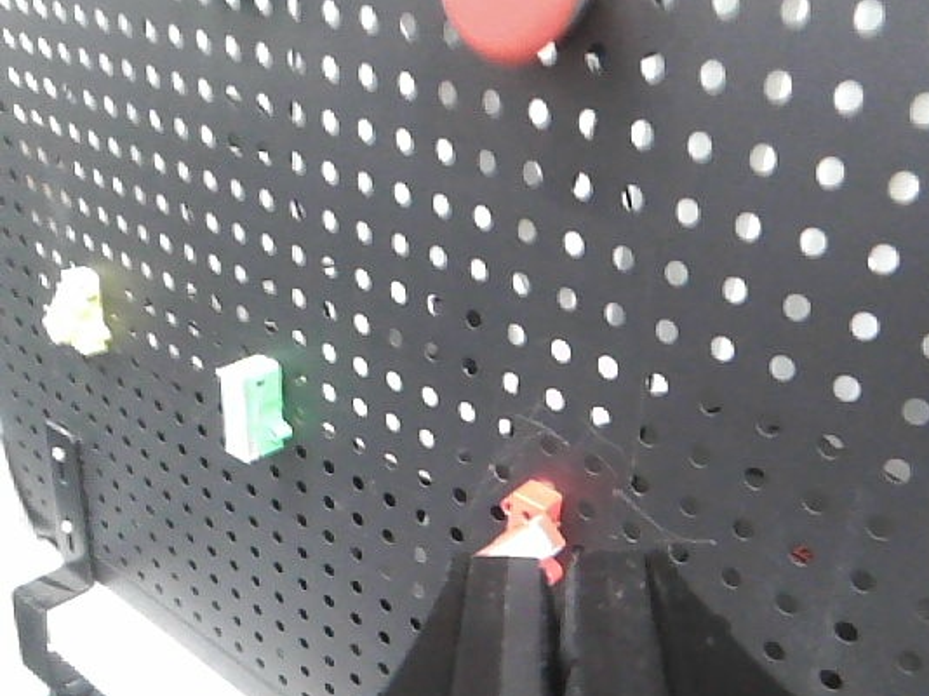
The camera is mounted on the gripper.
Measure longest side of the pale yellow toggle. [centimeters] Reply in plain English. Judging from the image, the pale yellow toggle is about 3.7 centimetres long.
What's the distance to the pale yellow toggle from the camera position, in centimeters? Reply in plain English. The pale yellow toggle appears at a camera distance of 37.8 centimetres.
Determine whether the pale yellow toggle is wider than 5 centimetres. no
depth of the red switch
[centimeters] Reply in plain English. The scene depth at the red switch is 25.5 centimetres.
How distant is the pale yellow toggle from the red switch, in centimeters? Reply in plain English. Going straight from the red switch to the pale yellow toggle covers 24.7 centimetres.
